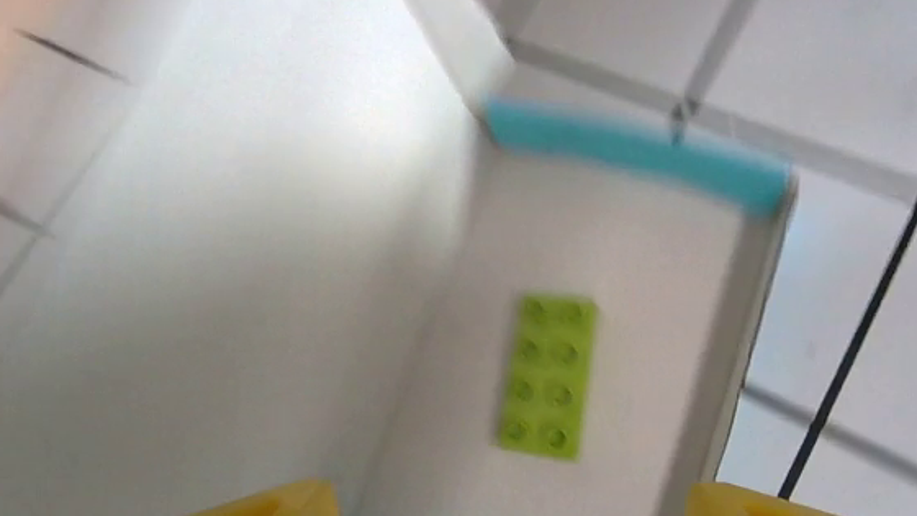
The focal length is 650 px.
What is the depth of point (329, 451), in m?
0.251
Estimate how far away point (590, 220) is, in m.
0.285
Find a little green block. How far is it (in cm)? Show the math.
Location: (544, 375)
Opposite edges: (536, 455), (556, 296)
Size in the image = sqrt((556 - 536)^2 + (455 - 296)^2) = 160 px
Physical size: about 6.5 cm
Depth = focal length * physical size / size in the image = 650 * 6.5 / 160 = 26.4 cm
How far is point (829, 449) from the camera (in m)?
0.237
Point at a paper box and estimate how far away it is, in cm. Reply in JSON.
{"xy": [598, 421], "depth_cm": 26.1}
